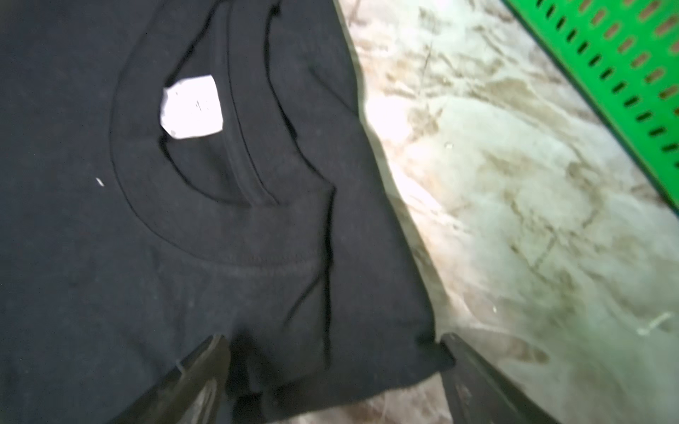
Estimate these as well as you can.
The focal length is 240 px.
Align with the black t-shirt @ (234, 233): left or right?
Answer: left
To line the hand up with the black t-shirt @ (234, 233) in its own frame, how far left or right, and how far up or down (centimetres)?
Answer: 4.7 to the left / 3.1 up
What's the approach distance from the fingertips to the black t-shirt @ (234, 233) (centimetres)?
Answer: 3.0
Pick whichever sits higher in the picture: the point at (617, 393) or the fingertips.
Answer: the fingertips
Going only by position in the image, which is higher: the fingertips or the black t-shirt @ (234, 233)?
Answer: the black t-shirt @ (234, 233)
